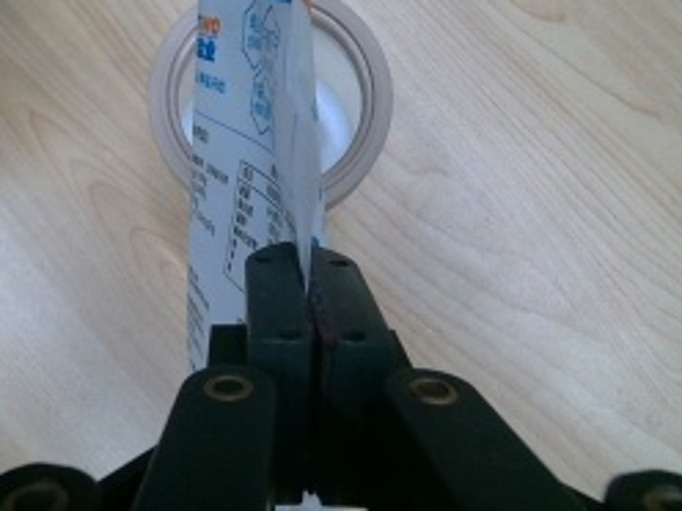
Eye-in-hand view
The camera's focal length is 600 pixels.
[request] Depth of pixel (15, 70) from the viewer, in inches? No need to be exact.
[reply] It's roughly 11 in from the lens.
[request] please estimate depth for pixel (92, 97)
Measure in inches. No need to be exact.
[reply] 11 in, roughly.
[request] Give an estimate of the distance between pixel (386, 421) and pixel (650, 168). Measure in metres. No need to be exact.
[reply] My estimate is 0.28 m.
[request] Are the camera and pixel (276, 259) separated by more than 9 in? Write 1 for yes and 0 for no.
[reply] 0
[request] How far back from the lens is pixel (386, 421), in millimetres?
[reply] The camera is 75 mm from pixel (386, 421).
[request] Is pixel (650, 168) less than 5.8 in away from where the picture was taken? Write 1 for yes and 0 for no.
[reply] 0
